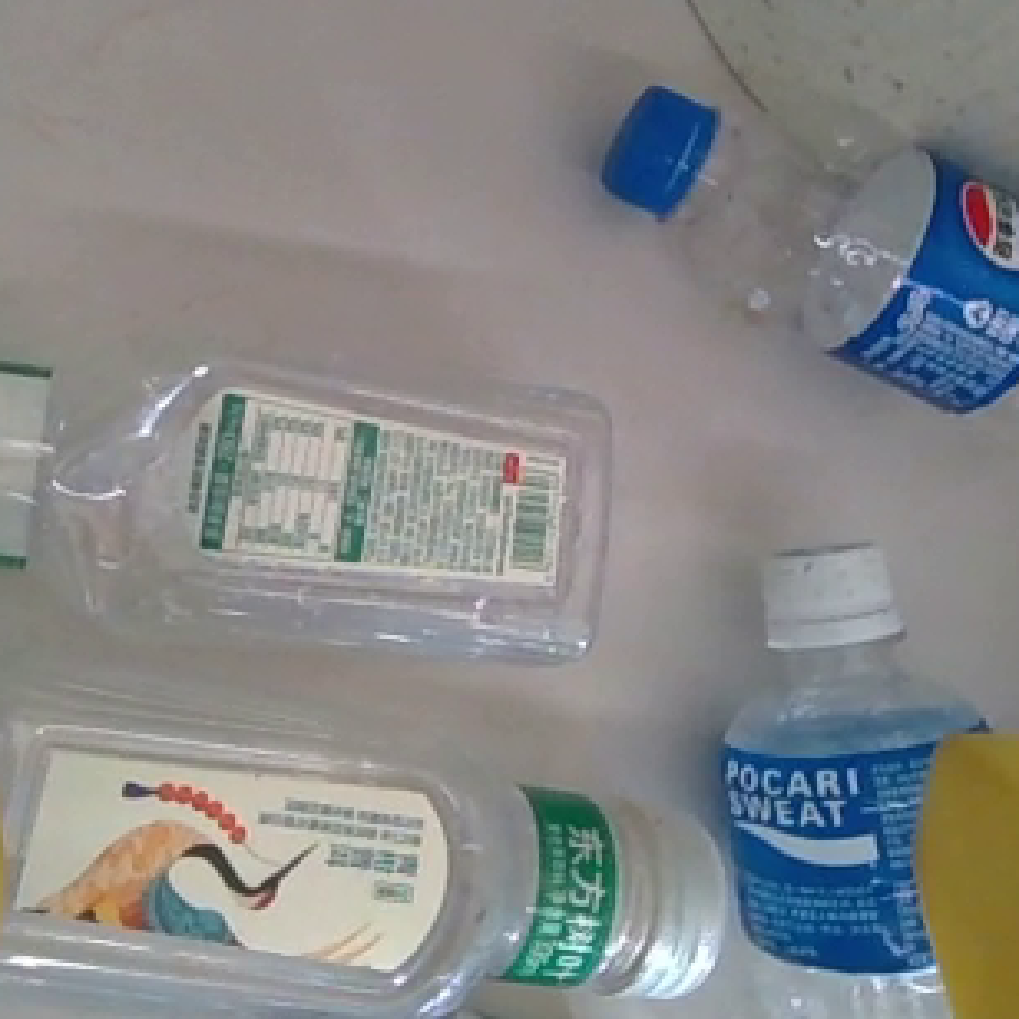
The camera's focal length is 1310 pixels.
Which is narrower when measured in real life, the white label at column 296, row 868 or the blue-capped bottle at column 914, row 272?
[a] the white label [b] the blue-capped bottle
[a]
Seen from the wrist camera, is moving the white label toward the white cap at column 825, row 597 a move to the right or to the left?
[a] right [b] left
[a]
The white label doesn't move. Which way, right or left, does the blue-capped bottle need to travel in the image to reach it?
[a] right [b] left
[b]
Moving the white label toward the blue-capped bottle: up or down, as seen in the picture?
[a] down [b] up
[b]
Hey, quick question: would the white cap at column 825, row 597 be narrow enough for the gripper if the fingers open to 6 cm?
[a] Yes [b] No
[a]
